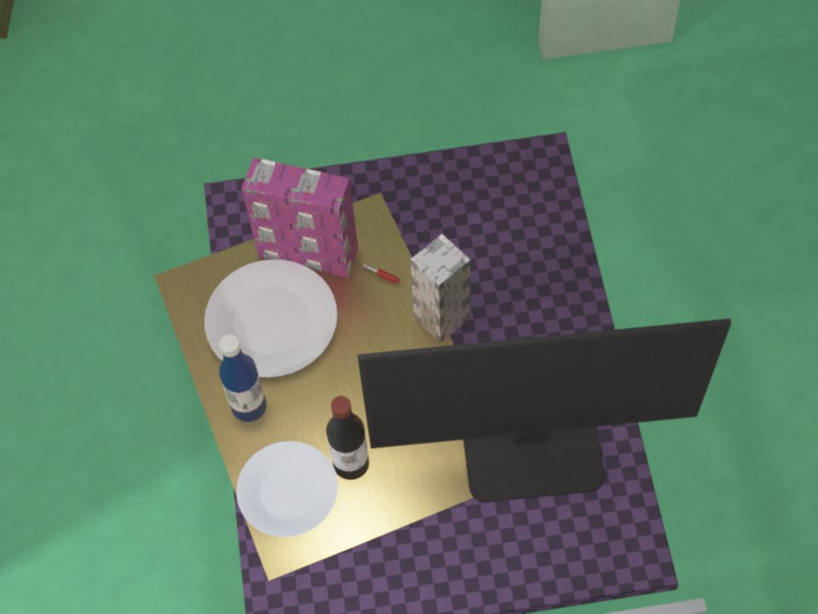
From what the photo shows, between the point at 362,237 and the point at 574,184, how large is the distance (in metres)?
0.397

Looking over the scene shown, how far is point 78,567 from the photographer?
2910 mm

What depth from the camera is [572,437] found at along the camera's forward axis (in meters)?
2.306

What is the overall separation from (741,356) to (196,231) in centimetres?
127.5

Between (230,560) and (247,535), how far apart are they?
68.0 cm

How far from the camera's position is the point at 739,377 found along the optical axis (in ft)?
10.063

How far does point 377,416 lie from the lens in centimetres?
212.8

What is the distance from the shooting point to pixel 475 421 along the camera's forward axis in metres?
2.179

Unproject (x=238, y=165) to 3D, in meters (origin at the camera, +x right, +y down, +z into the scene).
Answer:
(-0.409, -0.338, 3.371)

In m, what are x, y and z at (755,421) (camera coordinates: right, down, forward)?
(0.742, 0.246, 3.017)

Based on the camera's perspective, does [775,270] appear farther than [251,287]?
Yes

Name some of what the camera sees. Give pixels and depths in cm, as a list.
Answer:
- plate (287, 489): 228.5 cm
- plug (383, 274): 246.1 cm

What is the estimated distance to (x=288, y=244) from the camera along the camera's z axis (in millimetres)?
2425

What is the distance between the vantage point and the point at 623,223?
326.1 centimetres

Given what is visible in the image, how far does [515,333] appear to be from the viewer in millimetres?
2411

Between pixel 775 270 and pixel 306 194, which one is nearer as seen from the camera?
pixel 306 194

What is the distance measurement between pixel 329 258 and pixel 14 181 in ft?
4.126

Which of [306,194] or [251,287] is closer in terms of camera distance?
[306,194]
